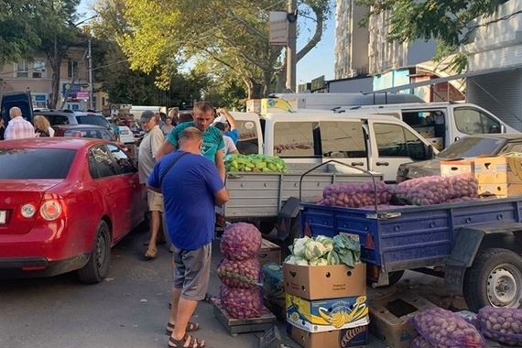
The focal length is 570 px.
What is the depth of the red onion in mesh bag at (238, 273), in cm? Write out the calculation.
Edge pixels: (216, 273), (260, 273)
Actual span: about 36.1 cm
Span in the image = 260 - 216 = 44 px
Distance from the camera = focal length * actual span / span in the image = 570 * 36.1 / 44 = 467.7 cm
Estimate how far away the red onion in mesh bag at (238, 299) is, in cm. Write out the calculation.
Edge pixels: (219, 301), (262, 301)
Actual span: about 35.5 cm
Span in the image = 262 - 219 = 43 px
Distance from the camera = focal length * actual span / span in the image = 570 * 35.5 / 43 = 470.6 cm
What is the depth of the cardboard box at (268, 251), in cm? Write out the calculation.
Edge pixels: (264, 238), (264, 264)
Actual span: about 27.1 cm
Span in the image = 264 - 238 = 26 px
Distance from the camera = focal length * actual span / span in the image = 570 * 27.1 / 26 = 594.1 cm
